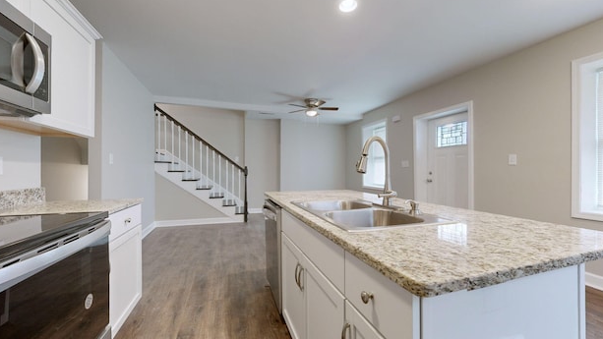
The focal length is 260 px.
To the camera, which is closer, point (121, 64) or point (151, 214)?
point (121, 64)

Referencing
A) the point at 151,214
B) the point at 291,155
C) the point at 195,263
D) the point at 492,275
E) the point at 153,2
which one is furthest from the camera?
the point at 291,155

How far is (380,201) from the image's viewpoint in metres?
1.76

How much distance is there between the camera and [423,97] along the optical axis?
13.7 ft

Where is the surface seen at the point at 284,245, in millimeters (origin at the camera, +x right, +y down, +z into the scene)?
(-116, 522, 1759)

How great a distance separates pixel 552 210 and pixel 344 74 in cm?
278

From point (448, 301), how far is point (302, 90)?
402 centimetres

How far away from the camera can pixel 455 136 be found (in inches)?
152

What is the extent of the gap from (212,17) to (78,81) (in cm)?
115

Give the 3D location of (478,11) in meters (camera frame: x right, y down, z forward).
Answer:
(1.49, -1.33, 2.14)

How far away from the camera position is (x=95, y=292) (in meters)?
1.28

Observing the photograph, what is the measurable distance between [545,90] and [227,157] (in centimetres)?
521

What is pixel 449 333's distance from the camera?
579mm

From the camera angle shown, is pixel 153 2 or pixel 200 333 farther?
pixel 153 2

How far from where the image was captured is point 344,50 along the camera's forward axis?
9.32 feet

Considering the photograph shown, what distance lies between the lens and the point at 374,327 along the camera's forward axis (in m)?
0.70

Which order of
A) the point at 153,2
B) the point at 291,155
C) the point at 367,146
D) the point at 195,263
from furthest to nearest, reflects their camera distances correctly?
the point at 291,155
the point at 195,263
the point at 153,2
the point at 367,146

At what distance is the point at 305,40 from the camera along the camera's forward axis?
2.63m

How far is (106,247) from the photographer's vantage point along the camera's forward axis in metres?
1.40

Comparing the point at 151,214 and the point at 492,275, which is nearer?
the point at 492,275

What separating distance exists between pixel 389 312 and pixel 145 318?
77.7 inches

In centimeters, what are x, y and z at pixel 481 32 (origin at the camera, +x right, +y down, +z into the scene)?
(175, -133, 249)

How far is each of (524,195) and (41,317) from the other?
154 inches
